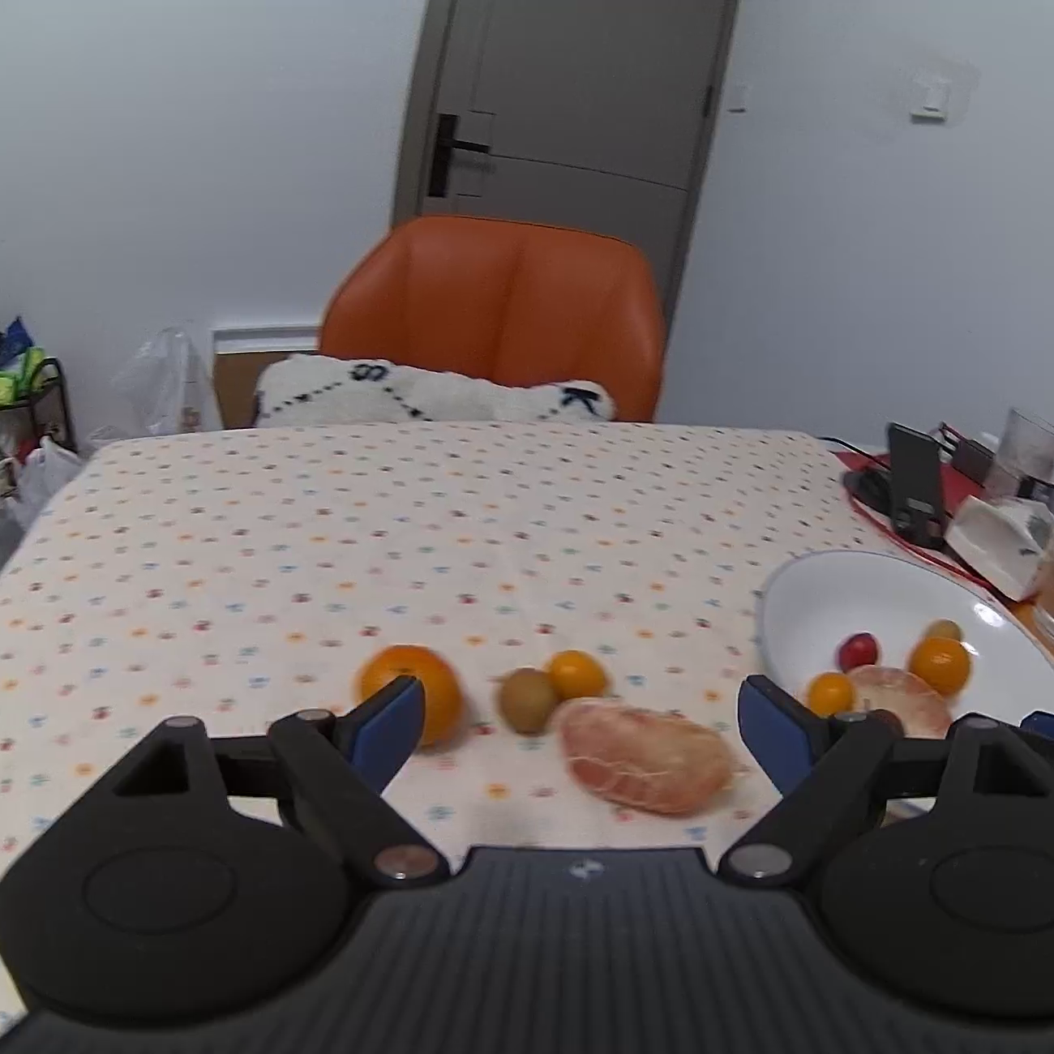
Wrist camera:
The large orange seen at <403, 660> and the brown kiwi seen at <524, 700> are 0.05 m apart.
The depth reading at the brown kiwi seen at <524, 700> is 0.24 m.
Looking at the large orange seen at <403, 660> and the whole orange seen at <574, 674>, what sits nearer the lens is the large orange.
